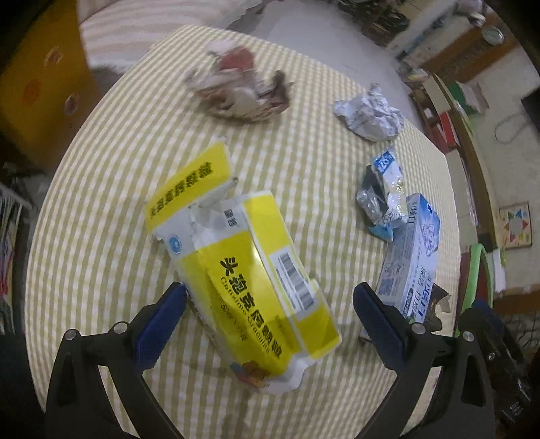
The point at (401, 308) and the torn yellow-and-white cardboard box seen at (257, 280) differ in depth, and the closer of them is the torn yellow-and-white cardboard box seen at (257, 280).
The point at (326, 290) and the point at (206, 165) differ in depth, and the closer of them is the point at (206, 165).
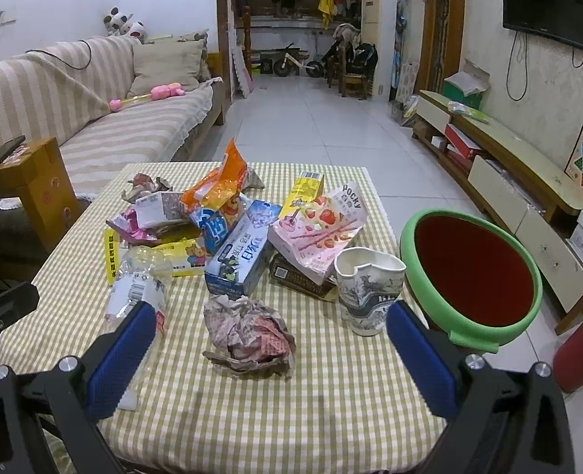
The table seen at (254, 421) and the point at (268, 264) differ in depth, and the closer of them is the table seen at (254, 421).
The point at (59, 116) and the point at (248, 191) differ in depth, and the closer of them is the point at (248, 191).
